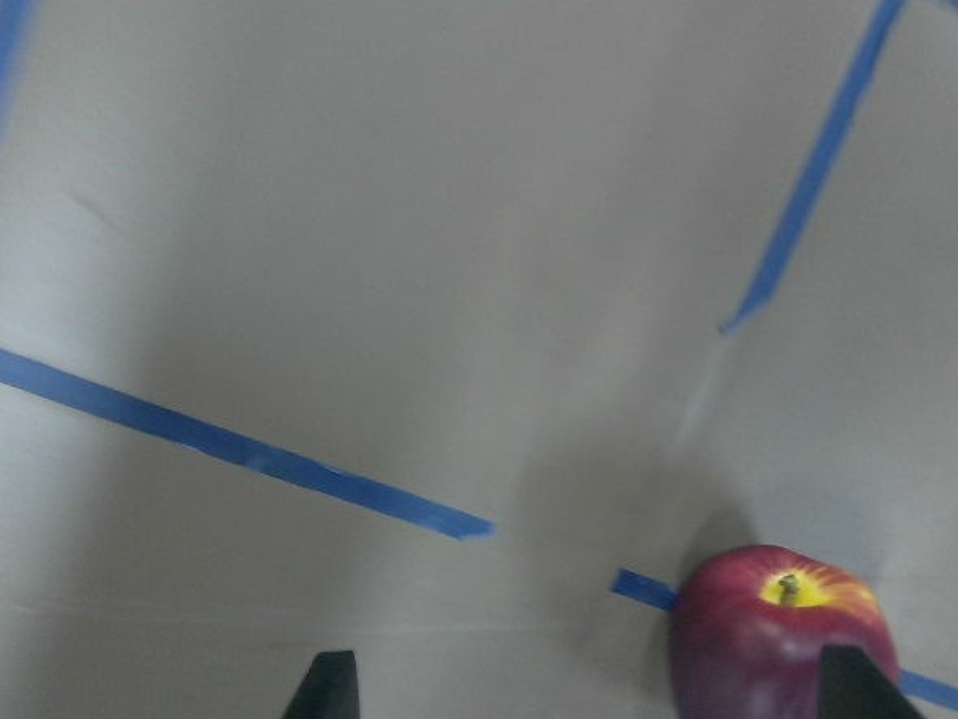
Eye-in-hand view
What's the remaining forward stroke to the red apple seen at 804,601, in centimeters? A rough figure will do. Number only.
15
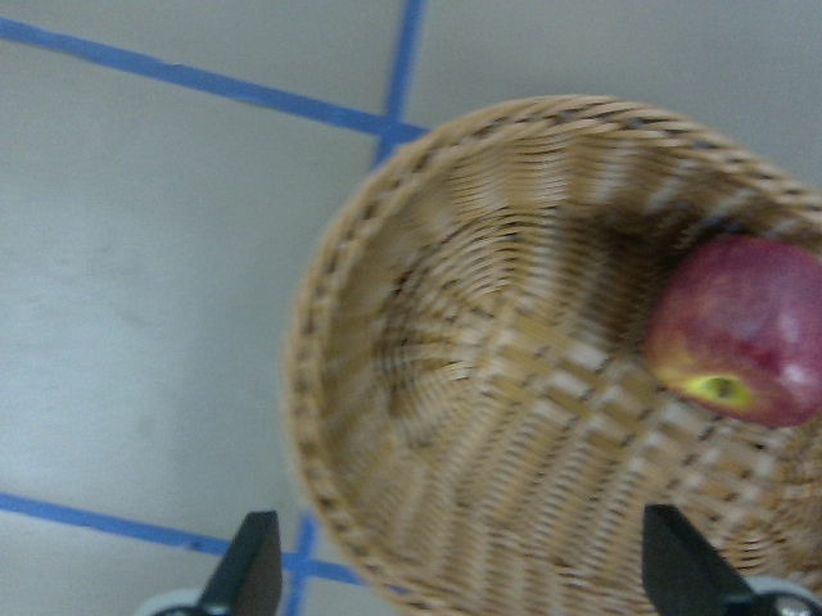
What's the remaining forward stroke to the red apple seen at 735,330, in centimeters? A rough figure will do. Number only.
9
